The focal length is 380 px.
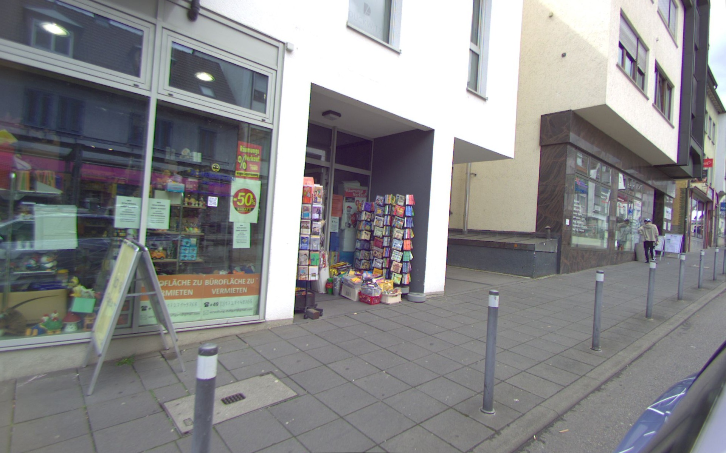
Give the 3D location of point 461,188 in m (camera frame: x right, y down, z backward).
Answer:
(3.55, -1.12, -12.90)

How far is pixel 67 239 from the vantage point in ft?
21.4

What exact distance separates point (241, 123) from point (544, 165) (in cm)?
925

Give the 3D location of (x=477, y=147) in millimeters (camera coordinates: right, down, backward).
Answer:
(2510, -1523, -7924)

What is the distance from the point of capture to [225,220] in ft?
14.0

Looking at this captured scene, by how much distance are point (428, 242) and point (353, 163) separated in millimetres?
2763

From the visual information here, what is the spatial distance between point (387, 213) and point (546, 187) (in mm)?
6085

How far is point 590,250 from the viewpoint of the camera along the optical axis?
11509 millimetres

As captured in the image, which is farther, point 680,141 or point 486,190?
point 680,141

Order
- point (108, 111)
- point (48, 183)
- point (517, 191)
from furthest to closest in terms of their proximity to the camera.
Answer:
point (517, 191)
point (108, 111)
point (48, 183)

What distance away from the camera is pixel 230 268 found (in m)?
7.09

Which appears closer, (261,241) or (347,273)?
(261,241)

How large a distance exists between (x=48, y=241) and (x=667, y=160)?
20385 mm

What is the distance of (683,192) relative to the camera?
69.2 feet

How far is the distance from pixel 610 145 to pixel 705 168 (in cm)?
1422

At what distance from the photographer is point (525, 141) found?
11281 millimetres

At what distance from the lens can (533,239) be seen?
10.4 m

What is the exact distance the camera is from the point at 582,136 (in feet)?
34.8

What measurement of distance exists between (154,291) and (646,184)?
58.6 feet

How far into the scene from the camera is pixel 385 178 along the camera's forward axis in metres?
7.61

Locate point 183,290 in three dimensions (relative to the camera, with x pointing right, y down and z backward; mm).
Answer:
(-3449, 1303, -7422)

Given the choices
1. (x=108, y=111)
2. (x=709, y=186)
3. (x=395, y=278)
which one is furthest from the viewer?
(x=709, y=186)

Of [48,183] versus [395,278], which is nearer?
[48,183]
